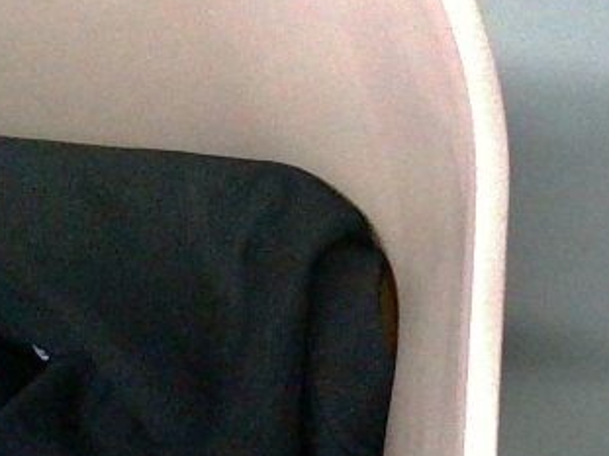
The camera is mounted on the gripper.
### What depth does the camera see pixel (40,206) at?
Looks like 208 mm.

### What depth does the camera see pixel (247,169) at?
Looks like 189 mm.

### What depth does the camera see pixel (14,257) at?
Looks like 211 mm.

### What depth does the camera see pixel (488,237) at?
Looks like 75 mm.

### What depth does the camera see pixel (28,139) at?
Looks like 214 mm.

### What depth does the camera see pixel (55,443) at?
Looks like 221 mm.

